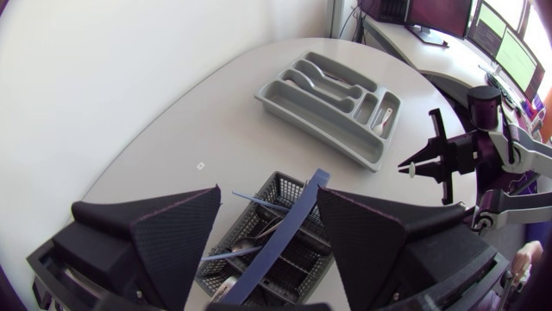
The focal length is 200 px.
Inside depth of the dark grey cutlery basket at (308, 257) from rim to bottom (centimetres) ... 10.4
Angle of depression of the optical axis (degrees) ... 61
